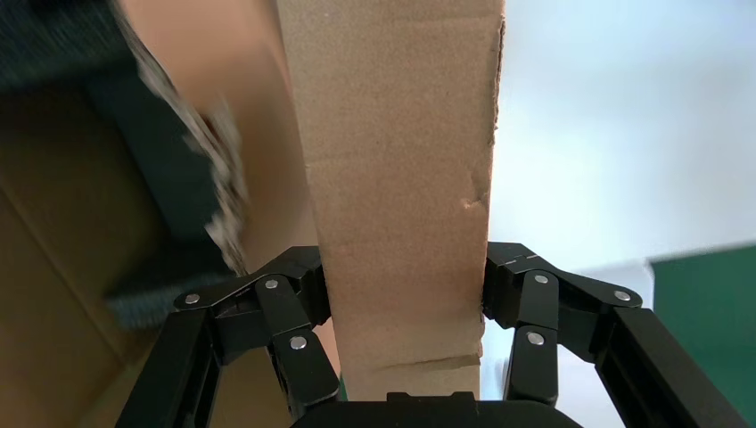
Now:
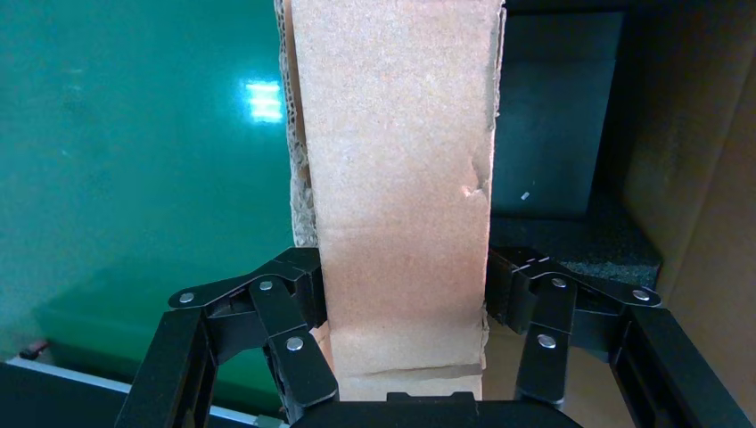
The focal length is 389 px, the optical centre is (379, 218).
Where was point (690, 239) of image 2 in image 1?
hidden
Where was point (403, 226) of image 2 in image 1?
moved
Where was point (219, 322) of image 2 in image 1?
on the gripper
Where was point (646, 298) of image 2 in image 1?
on the gripper
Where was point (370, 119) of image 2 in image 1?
moved
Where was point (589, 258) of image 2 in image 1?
hidden
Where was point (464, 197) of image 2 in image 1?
moved
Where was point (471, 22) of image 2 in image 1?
moved
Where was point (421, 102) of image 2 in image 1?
moved
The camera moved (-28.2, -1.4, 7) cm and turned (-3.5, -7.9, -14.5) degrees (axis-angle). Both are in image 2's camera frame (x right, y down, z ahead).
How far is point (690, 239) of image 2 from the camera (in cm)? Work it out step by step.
Match in image 1: hidden, so can't triangulate
Depth ≈ 30.9 cm
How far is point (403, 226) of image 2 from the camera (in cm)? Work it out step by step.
Match in image 1: it moved, so can't triangulate
Depth ≈ 12.5 cm
